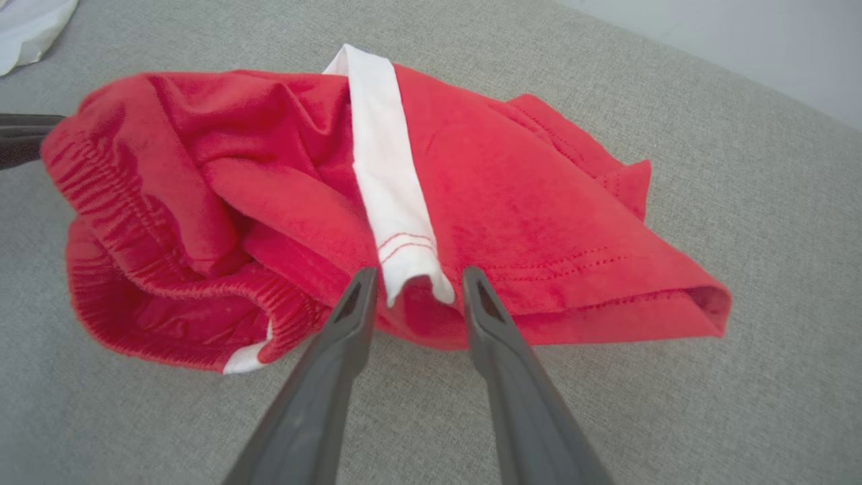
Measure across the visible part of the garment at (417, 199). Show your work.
Physical size ≈ 22.3 cm
Opposite edges: (71, 225), (648, 182)
Size in pixels = √((648 − 71)² + (225 − 182)²) = 579 px
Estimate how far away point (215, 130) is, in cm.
11.3
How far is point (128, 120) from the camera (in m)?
0.100
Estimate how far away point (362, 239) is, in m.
0.115
